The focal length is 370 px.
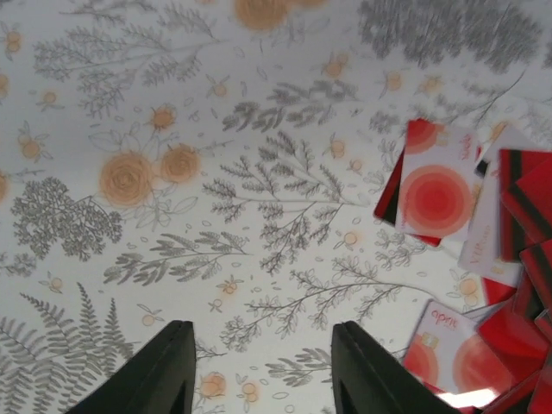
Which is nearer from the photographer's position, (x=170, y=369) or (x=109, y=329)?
(x=170, y=369)

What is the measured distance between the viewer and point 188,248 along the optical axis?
27.2 cm

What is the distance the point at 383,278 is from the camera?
277mm

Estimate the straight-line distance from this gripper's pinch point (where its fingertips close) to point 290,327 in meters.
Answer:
0.18

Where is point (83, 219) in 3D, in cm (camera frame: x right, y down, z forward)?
(-14.4, 0.9, 27.0)

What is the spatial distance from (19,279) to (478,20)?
403 millimetres

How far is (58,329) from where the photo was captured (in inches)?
10.32

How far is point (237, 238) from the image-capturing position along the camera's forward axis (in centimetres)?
27.4

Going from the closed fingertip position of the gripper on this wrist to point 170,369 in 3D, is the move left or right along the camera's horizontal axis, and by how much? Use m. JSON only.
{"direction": "left", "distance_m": 0.017}

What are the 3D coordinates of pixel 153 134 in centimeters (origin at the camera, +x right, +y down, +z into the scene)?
(-9.3, -5.5, 27.8)

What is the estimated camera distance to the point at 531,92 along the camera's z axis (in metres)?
0.29

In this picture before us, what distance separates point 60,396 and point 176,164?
7.35 inches

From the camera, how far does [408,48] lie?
29.4 centimetres

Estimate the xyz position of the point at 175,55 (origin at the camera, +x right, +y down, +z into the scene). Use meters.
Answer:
(-0.078, -0.117, 0.285)

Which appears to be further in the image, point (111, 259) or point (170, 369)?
point (111, 259)

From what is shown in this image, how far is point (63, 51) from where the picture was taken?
0.921 feet

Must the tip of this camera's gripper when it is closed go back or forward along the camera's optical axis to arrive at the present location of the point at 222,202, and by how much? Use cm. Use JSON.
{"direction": "forward", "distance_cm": 18.1}

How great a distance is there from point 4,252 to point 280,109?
9.15 inches

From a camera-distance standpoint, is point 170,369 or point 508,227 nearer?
point 170,369

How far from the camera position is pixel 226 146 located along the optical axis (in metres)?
0.28

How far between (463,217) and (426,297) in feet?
0.21

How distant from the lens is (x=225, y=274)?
0.27 metres

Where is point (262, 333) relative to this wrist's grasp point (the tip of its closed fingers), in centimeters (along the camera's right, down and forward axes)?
(-0.7, 5.7, 17.4)

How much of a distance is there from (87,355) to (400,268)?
0.24 metres

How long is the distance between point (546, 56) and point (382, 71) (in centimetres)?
12.9
